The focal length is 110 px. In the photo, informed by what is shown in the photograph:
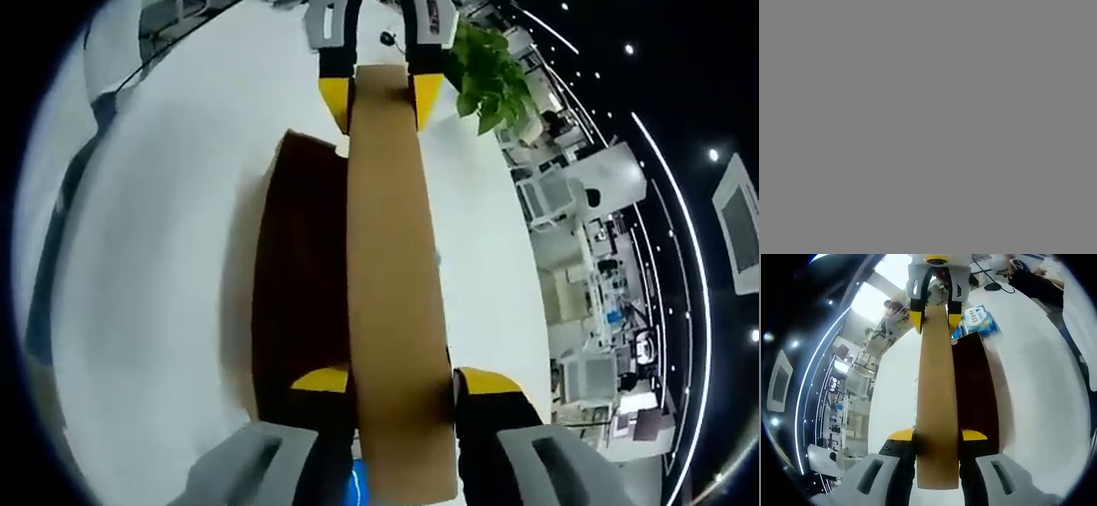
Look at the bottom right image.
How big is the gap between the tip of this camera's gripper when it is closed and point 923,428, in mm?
24

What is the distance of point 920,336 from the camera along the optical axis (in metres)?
0.617

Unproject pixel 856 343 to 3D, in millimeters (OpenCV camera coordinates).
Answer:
(-3846, -1862, 4167)

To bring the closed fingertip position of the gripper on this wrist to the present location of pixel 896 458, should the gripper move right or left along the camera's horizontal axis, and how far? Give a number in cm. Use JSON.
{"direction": "left", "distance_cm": 2.2}

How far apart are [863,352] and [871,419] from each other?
2.903 m

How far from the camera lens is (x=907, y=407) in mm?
464

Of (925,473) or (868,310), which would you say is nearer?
(925,473)

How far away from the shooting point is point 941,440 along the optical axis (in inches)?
3.70

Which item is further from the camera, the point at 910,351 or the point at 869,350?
the point at 869,350

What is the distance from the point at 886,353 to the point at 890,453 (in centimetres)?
105.3

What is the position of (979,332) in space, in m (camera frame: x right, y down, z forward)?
(0.148, -0.160, 0.318)

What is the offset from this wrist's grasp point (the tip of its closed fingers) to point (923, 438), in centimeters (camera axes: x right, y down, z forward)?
(-0.8, 0.5, -2.8)

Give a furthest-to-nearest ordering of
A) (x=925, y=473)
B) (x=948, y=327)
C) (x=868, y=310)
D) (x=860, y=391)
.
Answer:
(x=868, y=310) > (x=860, y=391) > (x=948, y=327) > (x=925, y=473)

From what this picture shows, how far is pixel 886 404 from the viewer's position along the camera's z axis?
0.603 meters

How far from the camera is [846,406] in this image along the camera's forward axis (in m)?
2.186

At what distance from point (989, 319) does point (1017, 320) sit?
0.112 meters

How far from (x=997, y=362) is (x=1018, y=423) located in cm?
17.7

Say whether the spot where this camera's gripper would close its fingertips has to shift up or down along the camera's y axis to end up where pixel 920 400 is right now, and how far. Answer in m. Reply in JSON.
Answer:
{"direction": "up", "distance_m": 0.030}

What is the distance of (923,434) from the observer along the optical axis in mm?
99

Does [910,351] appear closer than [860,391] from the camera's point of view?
Yes

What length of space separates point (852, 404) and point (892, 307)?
2.695 metres

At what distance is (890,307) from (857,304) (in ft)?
8.759

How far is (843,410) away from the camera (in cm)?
315.9

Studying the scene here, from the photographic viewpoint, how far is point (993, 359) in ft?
0.953

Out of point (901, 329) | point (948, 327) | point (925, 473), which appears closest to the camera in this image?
point (925, 473)

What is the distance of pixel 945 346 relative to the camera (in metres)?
0.138

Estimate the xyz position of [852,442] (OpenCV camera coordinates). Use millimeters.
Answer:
(-2044, 1511, 1830)
